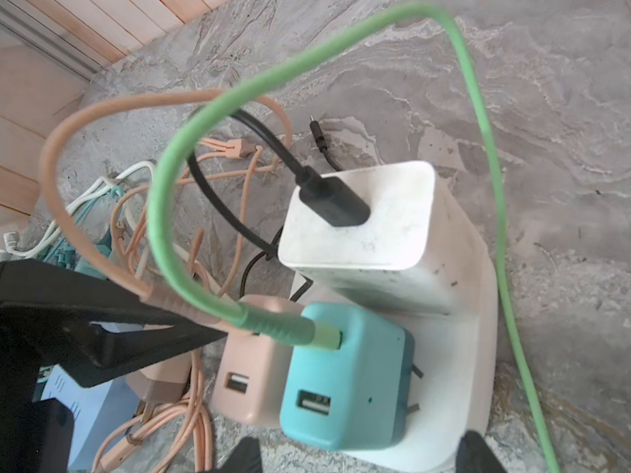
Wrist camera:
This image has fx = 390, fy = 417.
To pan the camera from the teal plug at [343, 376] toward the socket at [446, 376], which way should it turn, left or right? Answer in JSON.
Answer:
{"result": "right"}
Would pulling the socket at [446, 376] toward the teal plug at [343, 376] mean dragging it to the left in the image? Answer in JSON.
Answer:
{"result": "yes"}
